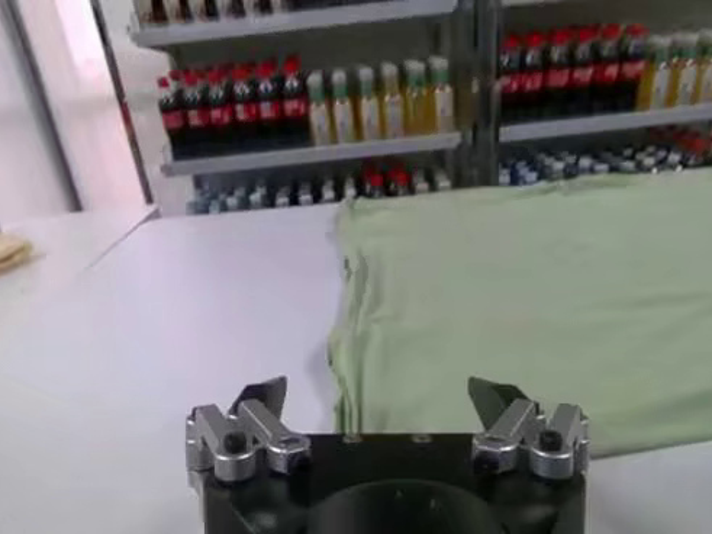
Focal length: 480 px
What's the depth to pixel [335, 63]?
128 cm
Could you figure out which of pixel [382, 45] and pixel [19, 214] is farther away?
pixel [19, 214]
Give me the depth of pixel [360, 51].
128 cm
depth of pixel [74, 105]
199 cm
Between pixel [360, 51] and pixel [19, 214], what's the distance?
160 cm
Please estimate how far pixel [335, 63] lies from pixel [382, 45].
14 cm
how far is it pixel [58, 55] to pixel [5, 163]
48 cm
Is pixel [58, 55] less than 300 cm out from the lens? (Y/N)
Y
